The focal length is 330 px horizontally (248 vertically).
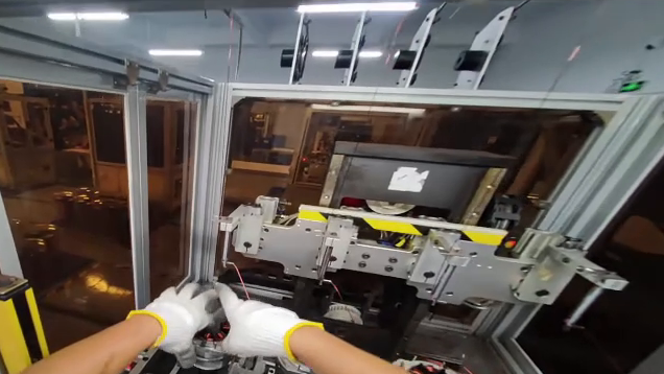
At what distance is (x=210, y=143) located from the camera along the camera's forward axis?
36.41 inches

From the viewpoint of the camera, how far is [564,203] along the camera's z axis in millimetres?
1061

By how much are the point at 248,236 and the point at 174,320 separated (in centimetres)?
26.7

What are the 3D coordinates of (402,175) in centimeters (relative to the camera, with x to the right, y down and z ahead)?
(10.7, -2.1, 62.3)

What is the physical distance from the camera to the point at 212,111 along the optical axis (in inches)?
35.10

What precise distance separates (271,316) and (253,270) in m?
0.637

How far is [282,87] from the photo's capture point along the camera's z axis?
3.193ft

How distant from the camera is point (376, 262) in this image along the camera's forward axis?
633 mm

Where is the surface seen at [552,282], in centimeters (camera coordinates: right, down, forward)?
(32.1, 20.0, 62.2)

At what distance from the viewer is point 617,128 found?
97.6cm

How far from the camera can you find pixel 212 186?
0.988 m

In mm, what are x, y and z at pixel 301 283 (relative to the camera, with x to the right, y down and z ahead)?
(-59, 271, 693)

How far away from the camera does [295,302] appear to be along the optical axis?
693 millimetres

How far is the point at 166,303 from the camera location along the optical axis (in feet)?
1.250

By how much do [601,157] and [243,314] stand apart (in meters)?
0.965
